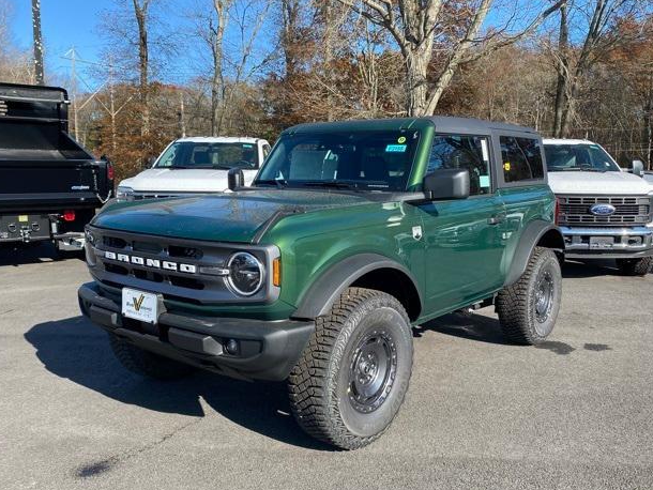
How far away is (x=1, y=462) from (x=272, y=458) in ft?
4.94

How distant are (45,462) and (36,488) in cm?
28

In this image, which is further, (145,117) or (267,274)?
(145,117)

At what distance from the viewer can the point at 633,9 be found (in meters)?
17.9

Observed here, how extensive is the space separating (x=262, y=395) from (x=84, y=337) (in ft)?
7.52

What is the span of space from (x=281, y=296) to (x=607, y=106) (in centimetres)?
2684

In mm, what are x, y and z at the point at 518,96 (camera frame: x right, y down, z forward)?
(8339, -6434, 25950)

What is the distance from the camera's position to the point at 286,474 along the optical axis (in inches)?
127

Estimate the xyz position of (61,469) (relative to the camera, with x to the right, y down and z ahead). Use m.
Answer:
(-1.45, 1.23, 3.30)

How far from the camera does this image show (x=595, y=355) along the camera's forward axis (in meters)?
5.25

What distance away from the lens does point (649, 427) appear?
3.78m

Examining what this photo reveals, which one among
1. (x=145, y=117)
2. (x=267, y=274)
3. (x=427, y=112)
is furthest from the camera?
(x=145, y=117)

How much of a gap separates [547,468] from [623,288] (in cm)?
568

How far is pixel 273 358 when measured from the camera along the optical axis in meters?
3.01

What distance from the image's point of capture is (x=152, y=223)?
11.4ft

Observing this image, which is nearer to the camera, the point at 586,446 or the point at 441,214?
the point at 586,446

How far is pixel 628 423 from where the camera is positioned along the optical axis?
3.84 meters

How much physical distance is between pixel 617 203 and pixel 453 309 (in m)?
5.11

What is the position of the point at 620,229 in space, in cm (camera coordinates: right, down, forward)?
(410, -22, 832)

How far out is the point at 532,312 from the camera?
5329 mm

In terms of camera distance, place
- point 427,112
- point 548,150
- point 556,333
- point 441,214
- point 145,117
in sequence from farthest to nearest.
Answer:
point 145,117 > point 427,112 > point 548,150 > point 556,333 > point 441,214

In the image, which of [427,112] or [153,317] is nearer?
[153,317]

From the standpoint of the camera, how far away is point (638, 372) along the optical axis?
4.81m
